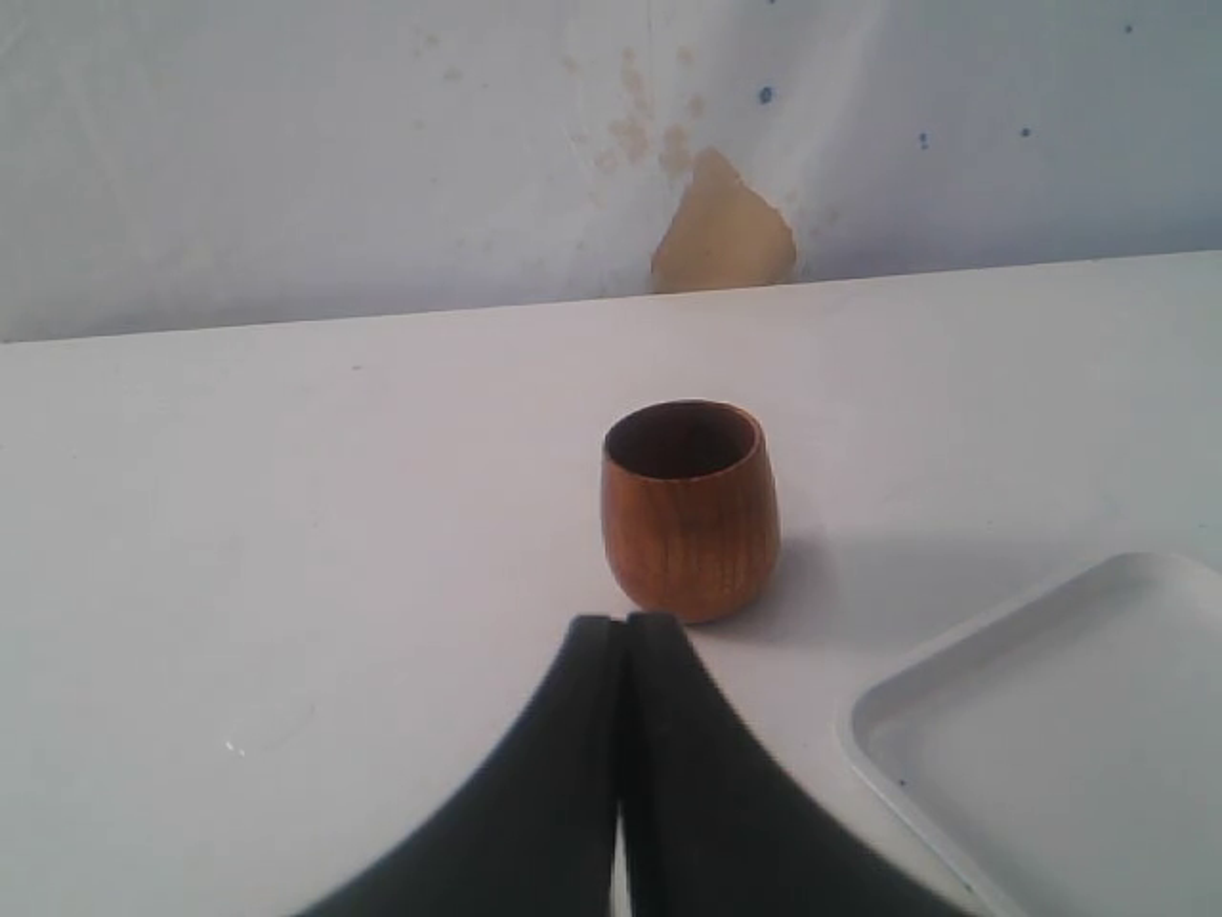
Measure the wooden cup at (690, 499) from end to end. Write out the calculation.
Physical size ≈ 9.4 cm
Edges: (690, 402), (690, 621)
Apparent size = 621 − 402 = 219 px
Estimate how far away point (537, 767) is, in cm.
8.0
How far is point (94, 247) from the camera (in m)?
0.767
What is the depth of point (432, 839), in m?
0.069
